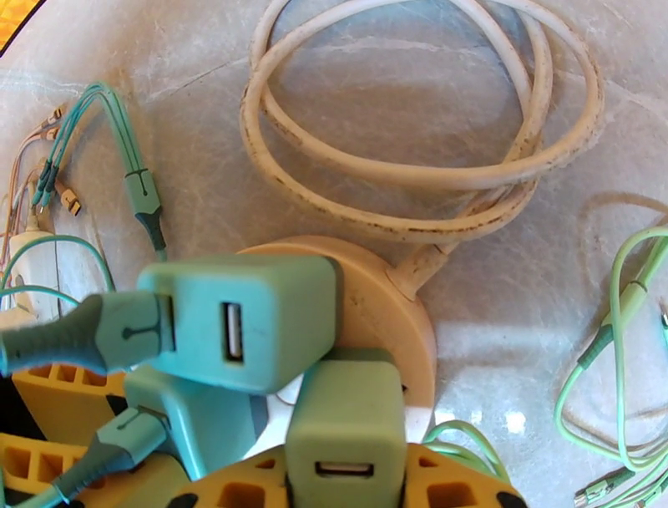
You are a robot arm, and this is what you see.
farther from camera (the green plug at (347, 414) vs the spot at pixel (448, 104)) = spot at pixel (448, 104)
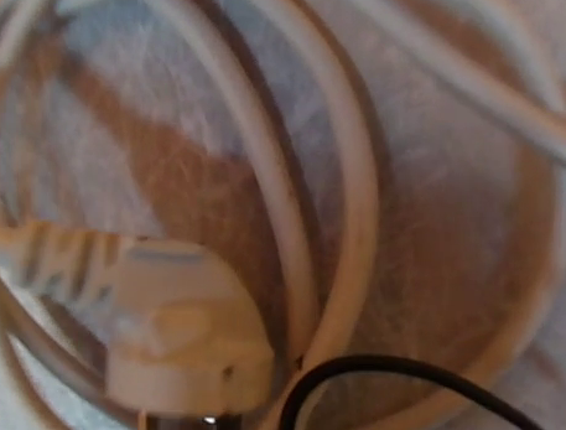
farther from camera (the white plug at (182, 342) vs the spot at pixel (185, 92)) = spot at pixel (185, 92)
